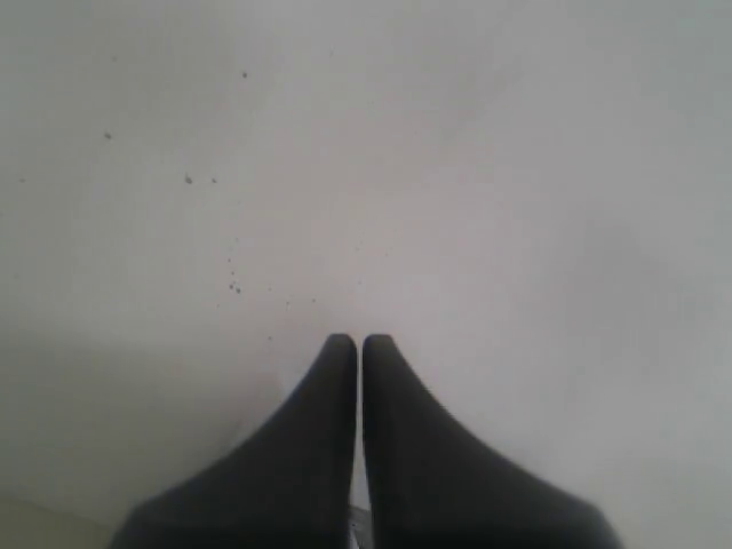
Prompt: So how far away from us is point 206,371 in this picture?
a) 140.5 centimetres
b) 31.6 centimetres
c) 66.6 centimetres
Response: c) 66.6 centimetres

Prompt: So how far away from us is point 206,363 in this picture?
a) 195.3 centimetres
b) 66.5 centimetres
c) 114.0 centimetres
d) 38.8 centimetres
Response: b) 66.5 centimetres

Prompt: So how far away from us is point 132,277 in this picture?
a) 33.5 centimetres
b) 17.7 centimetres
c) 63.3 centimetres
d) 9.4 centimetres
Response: c) 63.3 centimetres

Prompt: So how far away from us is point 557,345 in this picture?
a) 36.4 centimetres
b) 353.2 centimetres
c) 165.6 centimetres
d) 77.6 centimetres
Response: d) 77.6 centimetres

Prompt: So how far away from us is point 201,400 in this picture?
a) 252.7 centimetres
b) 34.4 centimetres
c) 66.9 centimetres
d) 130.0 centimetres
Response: c) 66.9 centimetres

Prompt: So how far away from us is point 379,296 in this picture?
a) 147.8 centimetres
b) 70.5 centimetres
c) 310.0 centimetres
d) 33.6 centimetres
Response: b) 70.5 centimetres

